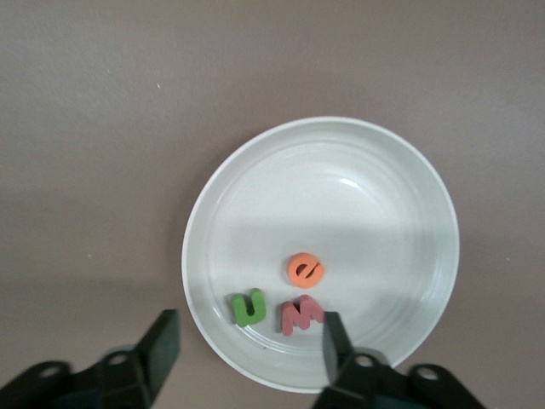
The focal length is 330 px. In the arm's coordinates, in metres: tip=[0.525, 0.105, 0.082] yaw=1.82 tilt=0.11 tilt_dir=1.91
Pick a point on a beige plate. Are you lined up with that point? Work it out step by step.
Beige plate: pixel (340, 205)
Spot straight below the gripper: (247, 275)
Offset right in the picture ≈ 0.070 m
Offset up in the picture ≈ 0.050 m
Picture right, in the arm's axes = (cos(yaw), sin(yaw)) = (cos(1.82), sin(1.82)) = (-0.247, 0.969)
Picture up, in the arm's axes = (-sin(yaw), cos(yaw)) = (-0.969, -0.247)
Move = offset right * picture right + offset up * picture up = 0.070 * (-0.247, 0.969) + 0.050 * (-0.969, -0.247) = (-0.066, 0.055) m
Goal = tip + move = (0.525, 0.105) + (-0.066, 0.055) = (0.459, 0.160) m
Length of the move = sqrt((-0.066)^2 + 0.055^2) = 0.086 m
Lined up (within 0.02 m)? 0.086 >= 0.02, so no
